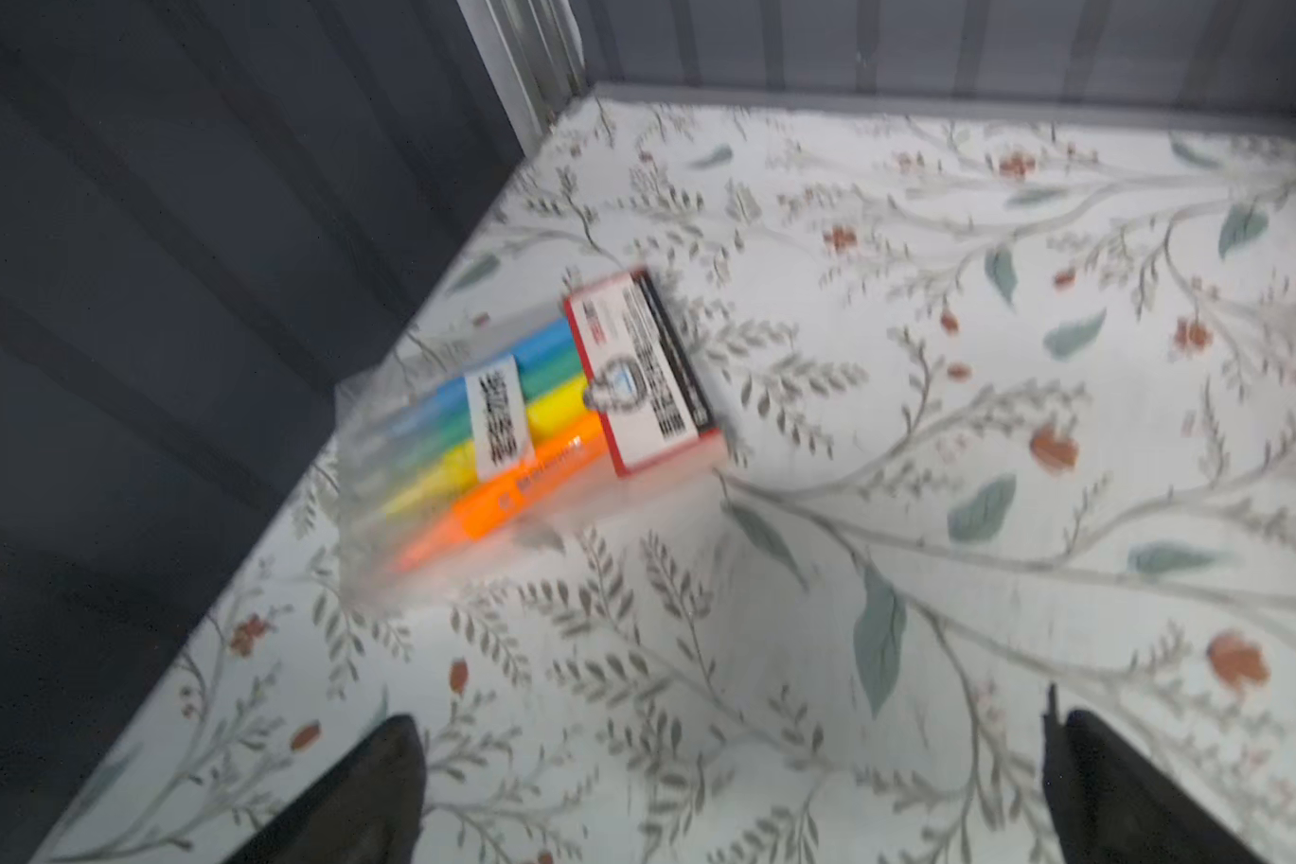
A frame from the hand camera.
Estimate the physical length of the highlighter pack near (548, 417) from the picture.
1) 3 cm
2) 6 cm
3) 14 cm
3) 14 cm
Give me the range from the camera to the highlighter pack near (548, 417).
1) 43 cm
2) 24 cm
2) 24 cm
